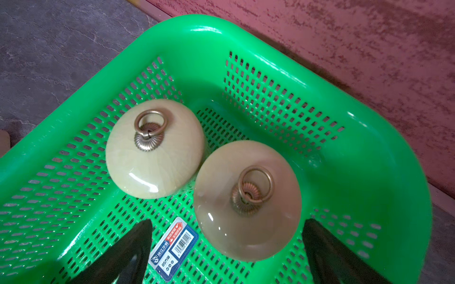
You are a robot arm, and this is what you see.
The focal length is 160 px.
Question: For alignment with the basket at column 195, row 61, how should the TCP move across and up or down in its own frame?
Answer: Left by 0.036 m, up by 0.081 m

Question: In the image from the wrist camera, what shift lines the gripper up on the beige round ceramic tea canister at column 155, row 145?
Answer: Left by 0.055 m, up by 0.029 m

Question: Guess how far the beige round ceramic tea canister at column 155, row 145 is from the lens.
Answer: 0.124 m

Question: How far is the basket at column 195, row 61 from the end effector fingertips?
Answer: 0.167 m

